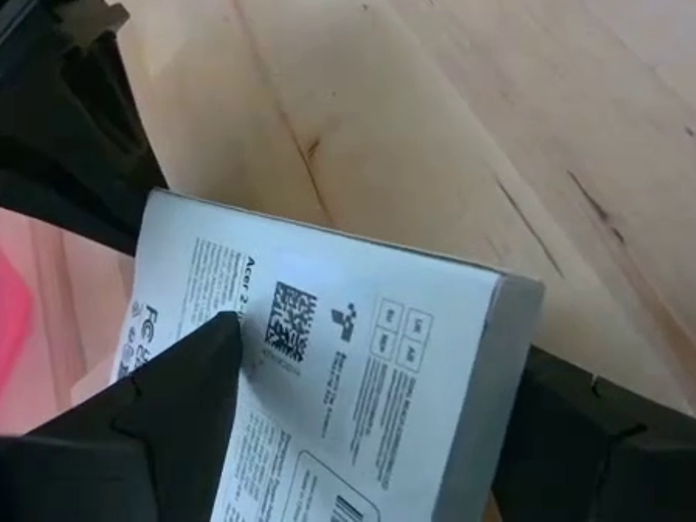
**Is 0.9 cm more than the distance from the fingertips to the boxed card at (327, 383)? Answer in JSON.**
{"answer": false}

